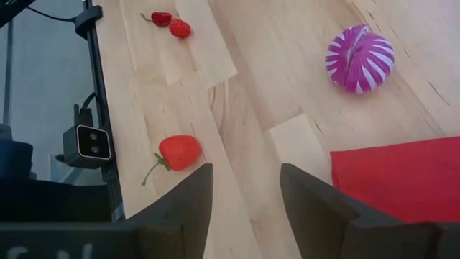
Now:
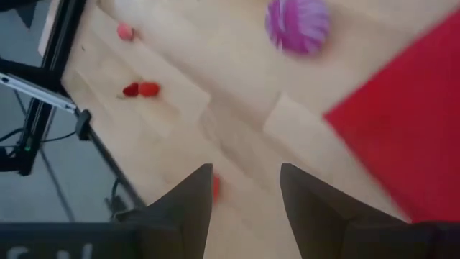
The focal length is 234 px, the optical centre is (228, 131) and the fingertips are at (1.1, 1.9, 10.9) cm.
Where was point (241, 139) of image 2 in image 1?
[243, 127]
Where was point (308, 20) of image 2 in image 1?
[371, 66]
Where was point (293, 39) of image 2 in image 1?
[350, 74]
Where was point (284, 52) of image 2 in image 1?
[330, 80]
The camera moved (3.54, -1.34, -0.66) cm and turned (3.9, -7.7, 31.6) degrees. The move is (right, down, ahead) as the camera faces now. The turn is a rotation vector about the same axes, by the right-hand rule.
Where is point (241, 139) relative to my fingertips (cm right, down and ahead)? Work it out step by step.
Same point in image 1: (243, 127)
Lens distortion: small
With the camera's turn undone = (243, 127) rotated by (-3.9, 7.7, -31.6) degrees = (273, 126)
Shift in x = 273 - 241 = 32 px
Pixels from centre = 273 - 228 = 45 px
Depth = (focal length · move right - pixels from centre · move ahead) / shift = (234 · 3.54 - 45 · (-0.66)) / 32 = (828.36 - (-29.7)) / 32 = 858.06 / 32 = 26.8 cm
Right of the camera = (x - centre x) · depth / focal length = (241 - 228) · 26.8 / 234 = 1.5 cm
Down from the camera = (y - centre y) · depth / focal length = (139 - 131) · 26.8 / 234 = 0.9 cm
Offset = (right, down, depth) - fingertips = (1.5, 0.9, 26.8) - (1.1, 1.9, 10.9) = (0.4, -1.0, 15.9) cm
Would the fingertips close on that exact spot? no
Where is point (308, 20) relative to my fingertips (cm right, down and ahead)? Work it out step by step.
Same point in image 1: (371, 66)
Lens distortion: small
With the camera's turn undone = (371, 66) rotated by (-3.9, 7.7, -31.6) degrees = (355, 1)
Shift in x = 355 - 308 = 47 px
Pixels from centre = 355 - 228 = 127 px
Depth = (focal length · move right - pixels from centre · move ahead) / shift = (234 · 3.54 - 127 · (-0.66)) / 47 = (828.36 - (-83.82)) / 47 = 912.18 / 47 = 19.4 cm
Right of the camera = (x - centre x) · depth / focal length = (308 - 228) · 19.4 / 234 = 6.6 cm
Down from the camera = (y - centre y) · depth / focal length = (20 - 131) · 19.4 / 234 = -9.2 cm
Offset = (right, down, depth) - fingertips = (6.6, -9.2, 19.4) - (1.1, 1.9, 10.9) = (5.5, -11.1, 8.5) cm
Would the fingertips close on that exact spot? no
